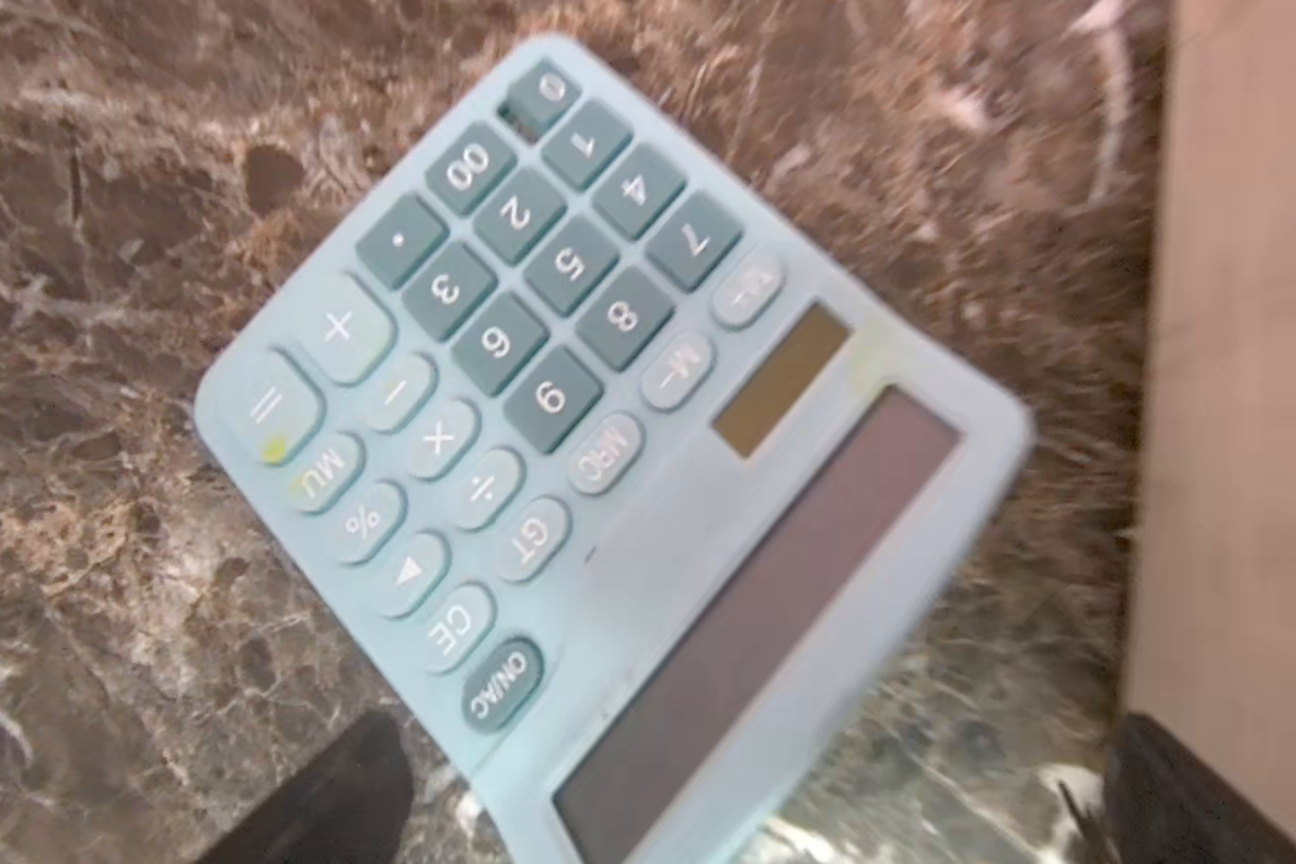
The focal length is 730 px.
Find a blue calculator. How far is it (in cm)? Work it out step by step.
Location: (626, 476)
Edge pixels: (310, 255), (839, 728)
Size in the image = √((839 − 310)² + (728 − 255)²) = 710 px
Physical size ≈ 13.6 cm
Distance = focal length × physical size ÷ size in the image = 730 × 13.6 ÷ 710 = 14.0 cm
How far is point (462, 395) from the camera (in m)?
0.148
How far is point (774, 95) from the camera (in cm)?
18.7
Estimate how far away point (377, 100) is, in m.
0.188
